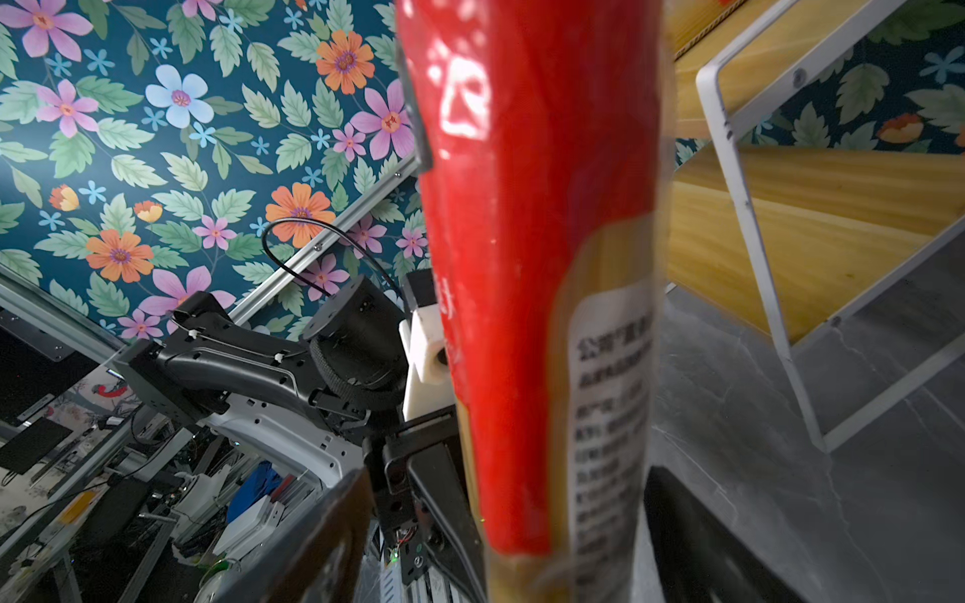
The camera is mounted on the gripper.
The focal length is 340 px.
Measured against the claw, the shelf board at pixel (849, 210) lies right.
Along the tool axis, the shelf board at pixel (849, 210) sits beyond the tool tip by 22.1 cm.
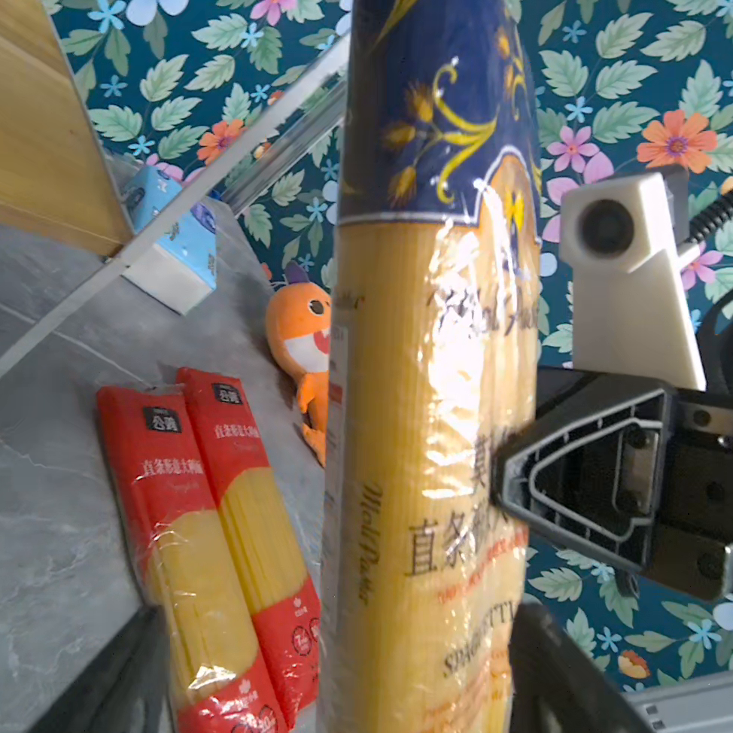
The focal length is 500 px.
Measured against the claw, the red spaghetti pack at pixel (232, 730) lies left.
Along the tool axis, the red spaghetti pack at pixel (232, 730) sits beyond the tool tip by 12.1 cm.
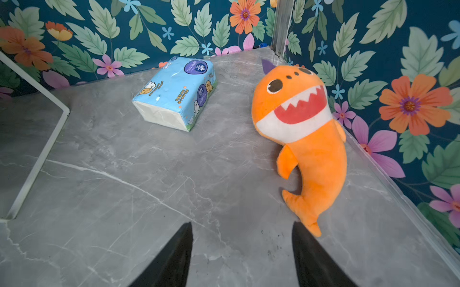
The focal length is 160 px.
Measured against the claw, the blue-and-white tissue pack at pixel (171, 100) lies left.
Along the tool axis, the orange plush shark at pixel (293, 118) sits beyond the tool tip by 14.2 cm.
